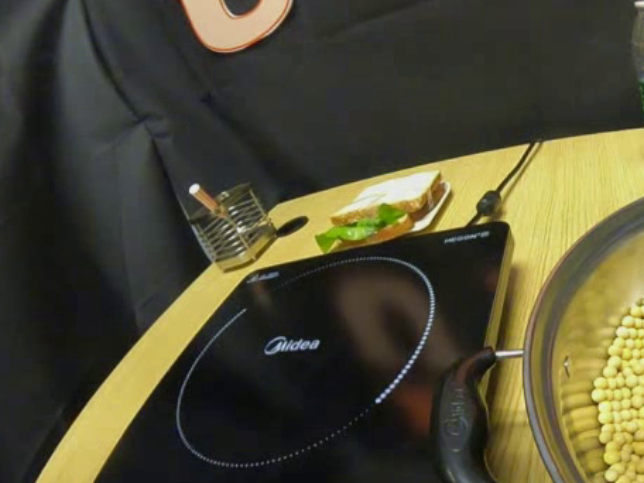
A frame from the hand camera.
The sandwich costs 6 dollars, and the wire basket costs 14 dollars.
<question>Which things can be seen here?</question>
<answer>Cooktop, sandwich, wire basket, pan with pale round pieces, power cord, wooden table, black cloth</answer>
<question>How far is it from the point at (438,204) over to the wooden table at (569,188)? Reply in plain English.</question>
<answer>The straight-line distance between the point at (438,204) and the wooden table at (569,188) is 148 mm.</answer>
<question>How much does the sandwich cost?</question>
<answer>6 dollars</answer>
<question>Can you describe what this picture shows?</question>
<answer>A black Midea cooktop sits on a light wooden table with a sandwich and a small wire basket behind it, and a pan of pale round beads or beans to the right, all against a dark cloth backdrop.</answer>
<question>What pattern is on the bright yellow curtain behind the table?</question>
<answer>The cloth behind the table is black and plain, not yellow.</answer>
